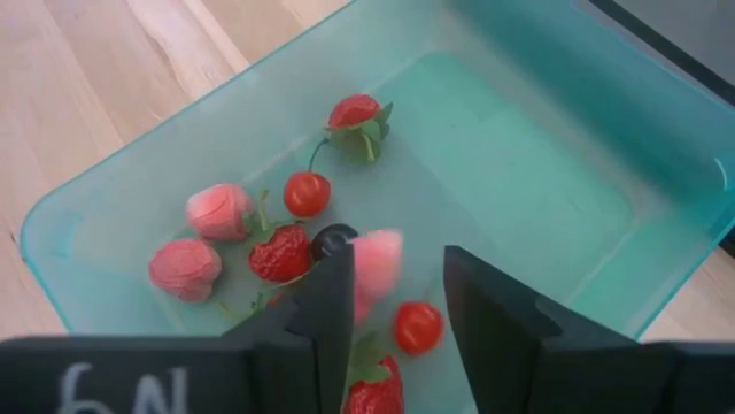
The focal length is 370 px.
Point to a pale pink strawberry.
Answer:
(376, 255)

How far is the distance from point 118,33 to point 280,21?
0.378ft

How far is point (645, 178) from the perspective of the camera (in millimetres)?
224

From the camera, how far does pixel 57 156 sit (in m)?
0.227

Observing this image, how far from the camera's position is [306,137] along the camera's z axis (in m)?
0.230

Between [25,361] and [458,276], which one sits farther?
[458,276]

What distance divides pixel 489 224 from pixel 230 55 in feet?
0.677

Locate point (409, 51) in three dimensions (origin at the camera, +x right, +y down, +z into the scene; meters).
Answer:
(0.029, -0.108, 0.260)

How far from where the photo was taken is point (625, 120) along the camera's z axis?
0.218 meters

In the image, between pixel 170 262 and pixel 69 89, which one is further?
pixel 69 89

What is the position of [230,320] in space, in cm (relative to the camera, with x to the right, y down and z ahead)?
(-7.1, 5.9, 19.3)

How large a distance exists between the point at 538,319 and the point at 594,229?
0.597 feet

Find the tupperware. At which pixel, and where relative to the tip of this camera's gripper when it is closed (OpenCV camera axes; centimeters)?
(551, 151), offset (10.6, -5.3, 12.6)

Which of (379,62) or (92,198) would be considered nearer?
(92,198)

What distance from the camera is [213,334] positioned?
0.191 m

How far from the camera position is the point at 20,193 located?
21.7 centimetres

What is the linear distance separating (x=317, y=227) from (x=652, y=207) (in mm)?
197

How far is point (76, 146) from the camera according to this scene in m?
0.230

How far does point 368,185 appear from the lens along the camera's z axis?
223mm
